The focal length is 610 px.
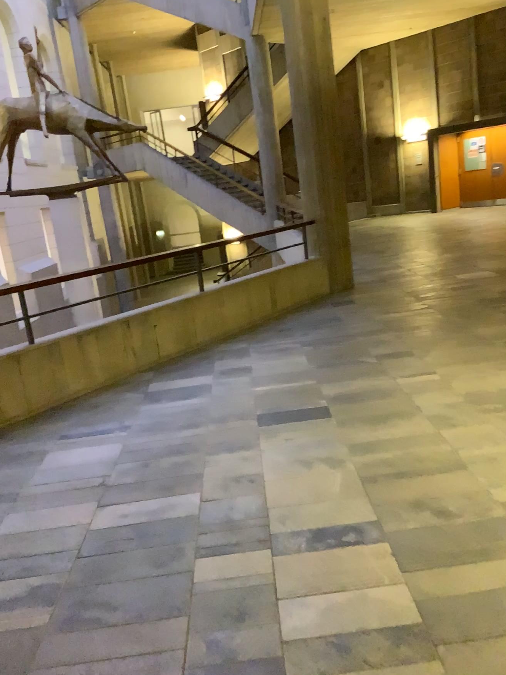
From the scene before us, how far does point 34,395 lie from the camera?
441cm

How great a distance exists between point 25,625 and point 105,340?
2918mm

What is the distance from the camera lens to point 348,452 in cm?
315

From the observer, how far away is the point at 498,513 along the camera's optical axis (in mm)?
2450

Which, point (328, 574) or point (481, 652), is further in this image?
point (328, 574)

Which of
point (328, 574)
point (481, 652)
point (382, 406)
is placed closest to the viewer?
point (481, 652)

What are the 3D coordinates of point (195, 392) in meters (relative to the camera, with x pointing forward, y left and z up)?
(4.42, 0.41, -0.39)

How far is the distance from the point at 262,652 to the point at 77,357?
3202mm

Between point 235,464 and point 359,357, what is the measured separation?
1.85 metres

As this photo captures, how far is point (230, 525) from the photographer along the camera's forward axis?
2.63 metres

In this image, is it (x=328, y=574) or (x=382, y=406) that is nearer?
(x=328, y=574)

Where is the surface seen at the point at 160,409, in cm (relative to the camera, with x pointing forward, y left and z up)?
(416, 62, -49)

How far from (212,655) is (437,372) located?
8.94ft

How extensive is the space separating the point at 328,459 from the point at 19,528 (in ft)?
4.90

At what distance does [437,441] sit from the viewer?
3.15 meters

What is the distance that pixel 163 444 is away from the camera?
3559mm

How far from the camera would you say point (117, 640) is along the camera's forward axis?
6.70 ft

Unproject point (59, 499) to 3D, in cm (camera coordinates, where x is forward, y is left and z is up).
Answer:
(306, 95, -80)

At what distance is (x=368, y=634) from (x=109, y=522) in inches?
52.4

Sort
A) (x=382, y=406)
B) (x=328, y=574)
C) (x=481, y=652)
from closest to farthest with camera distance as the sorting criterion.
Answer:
(x=481, y=652) → (x=328, y=574) → (x=382, y=406)

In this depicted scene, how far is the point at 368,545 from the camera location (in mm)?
2367

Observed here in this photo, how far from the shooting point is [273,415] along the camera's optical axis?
3788mm
